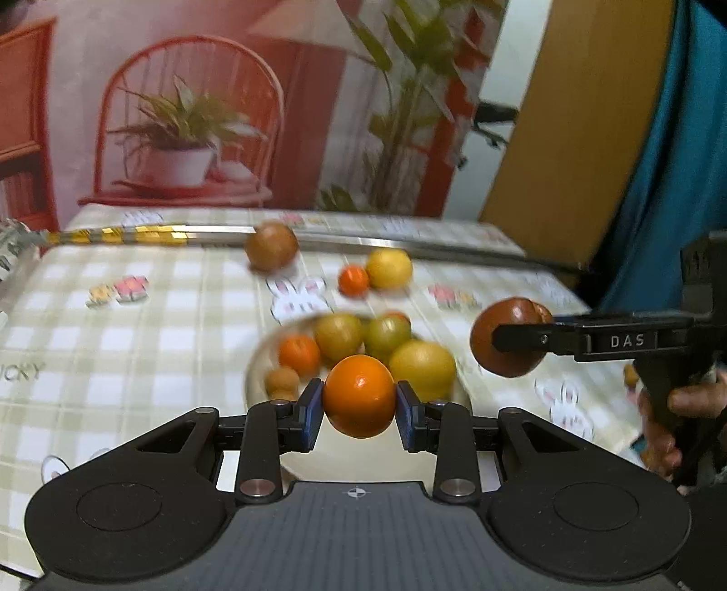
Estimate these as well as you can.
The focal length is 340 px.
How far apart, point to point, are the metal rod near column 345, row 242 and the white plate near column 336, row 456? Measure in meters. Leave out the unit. 0.325
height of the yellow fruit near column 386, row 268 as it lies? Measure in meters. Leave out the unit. 0.049
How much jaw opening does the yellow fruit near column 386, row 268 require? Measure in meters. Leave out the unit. 0.060
